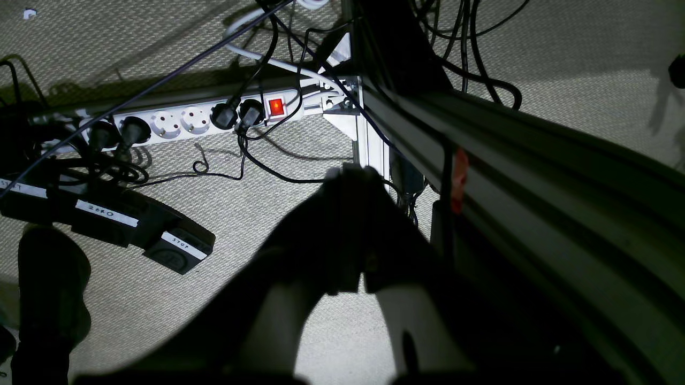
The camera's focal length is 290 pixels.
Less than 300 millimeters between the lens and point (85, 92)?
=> No.
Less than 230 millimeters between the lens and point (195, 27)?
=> No.
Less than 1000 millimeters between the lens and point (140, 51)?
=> Yes.
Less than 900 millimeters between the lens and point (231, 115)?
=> Yes.
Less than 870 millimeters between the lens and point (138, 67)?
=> Yes.
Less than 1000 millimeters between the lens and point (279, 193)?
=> Yes.
